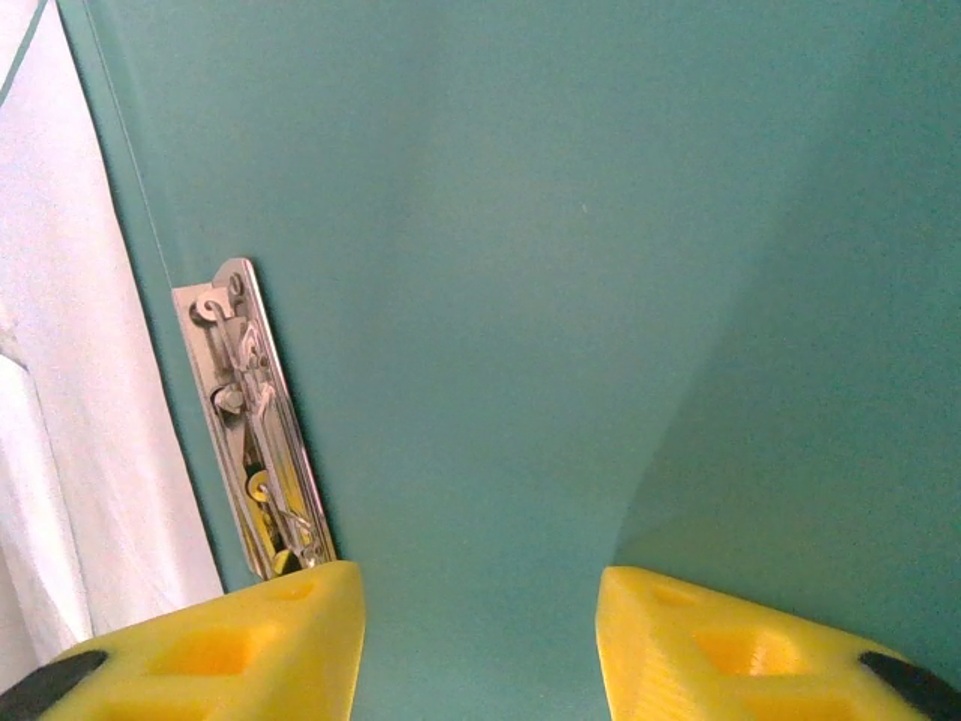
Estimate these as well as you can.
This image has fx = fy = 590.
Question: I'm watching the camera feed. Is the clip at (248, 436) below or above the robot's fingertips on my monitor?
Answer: Above.

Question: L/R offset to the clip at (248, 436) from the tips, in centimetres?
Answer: Left: 6.1 cm.

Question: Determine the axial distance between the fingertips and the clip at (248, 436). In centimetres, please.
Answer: About 6.0 cm.

